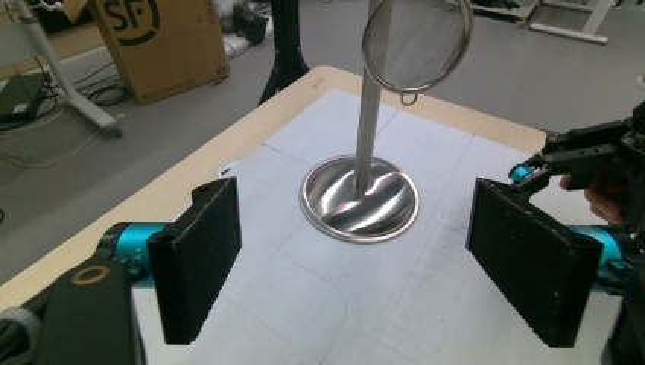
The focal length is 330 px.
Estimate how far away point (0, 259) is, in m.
1.047
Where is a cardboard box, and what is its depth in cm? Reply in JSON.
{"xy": [162, 34], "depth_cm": 154.0}
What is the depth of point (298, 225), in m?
0.378
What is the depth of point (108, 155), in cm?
140.3
